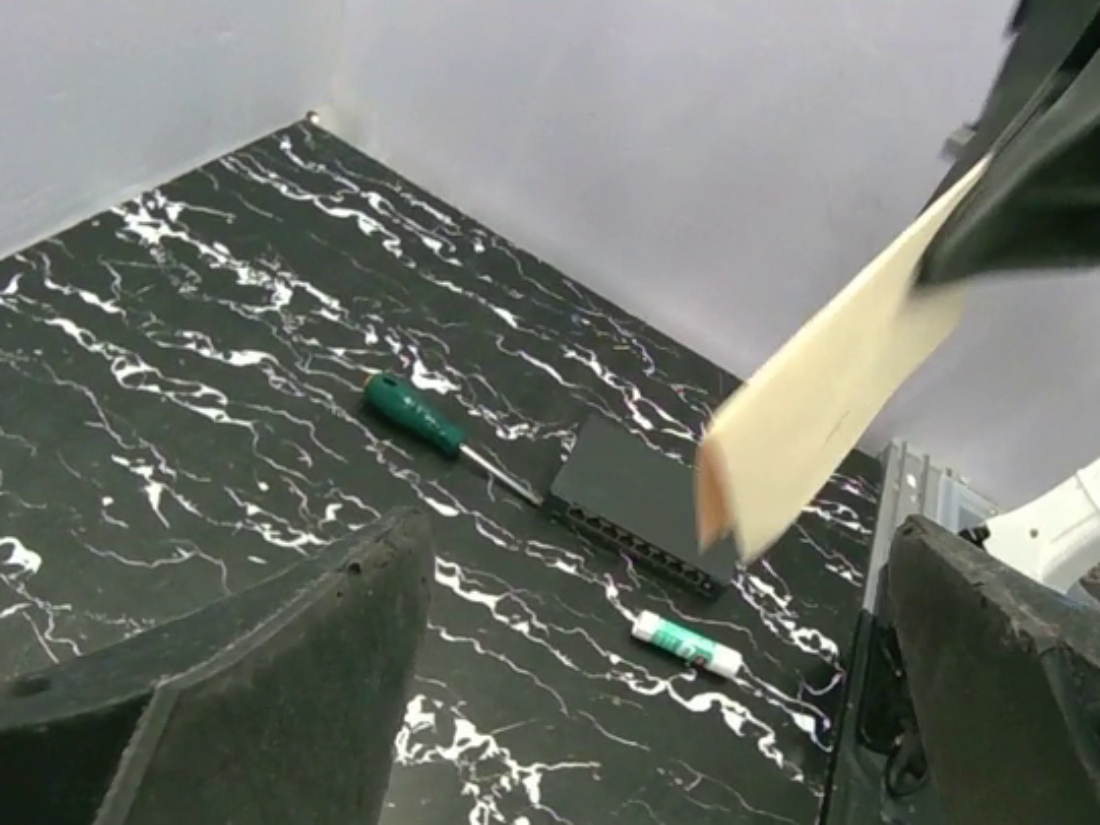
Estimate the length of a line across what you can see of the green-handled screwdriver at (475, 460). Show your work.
True size: about 15.8 cm
Edges: (368, 380), (534, 504)
Apparent size = sqrt((534 - 368)^2 + (504 - 380)^2) = 207 px
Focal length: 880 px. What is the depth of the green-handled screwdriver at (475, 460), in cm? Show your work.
Depth = focal length * true size / apparent size = 880 * 15.8 / 207 = 67.2 cm
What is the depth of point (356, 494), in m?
0.623
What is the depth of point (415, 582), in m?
0.140
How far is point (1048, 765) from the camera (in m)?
0.086
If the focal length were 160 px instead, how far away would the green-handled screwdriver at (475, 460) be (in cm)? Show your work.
Depth = focal length * true size / apparent size = 160 * 15.8 / 207 = 12.2 cm
